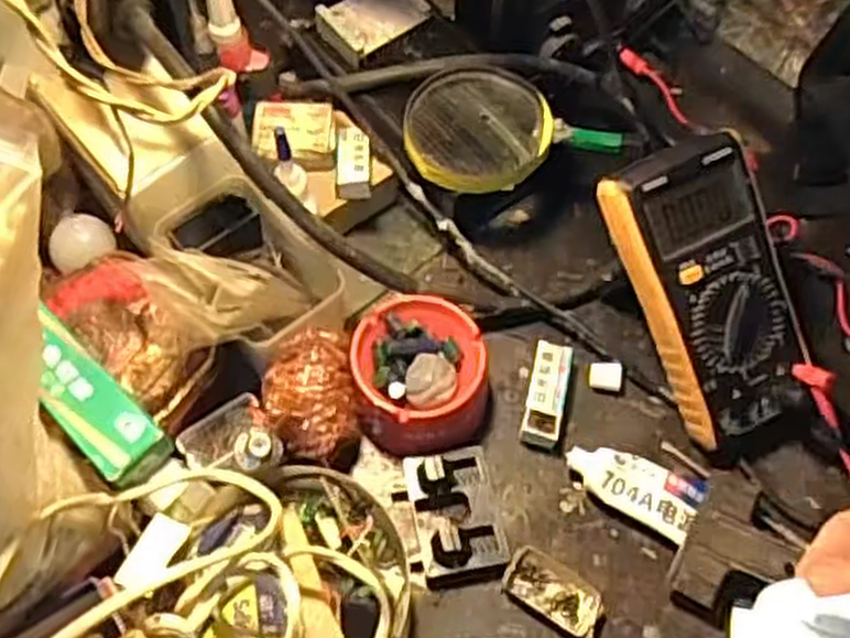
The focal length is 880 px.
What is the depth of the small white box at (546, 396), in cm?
53.9
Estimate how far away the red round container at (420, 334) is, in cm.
53.2
